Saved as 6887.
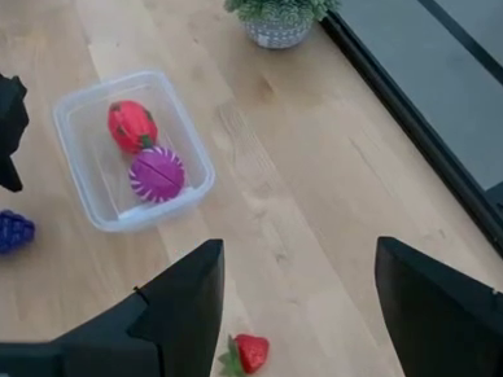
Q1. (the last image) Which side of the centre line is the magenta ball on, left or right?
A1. Left

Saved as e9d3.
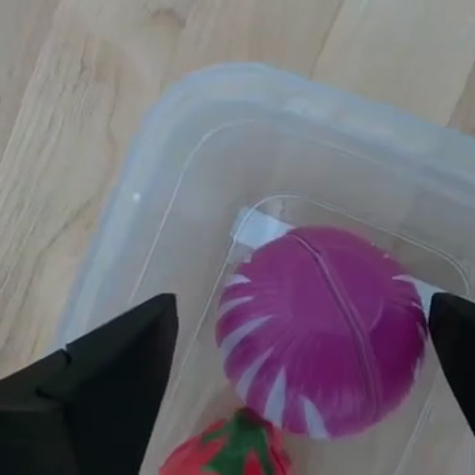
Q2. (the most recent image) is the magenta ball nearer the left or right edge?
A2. Right

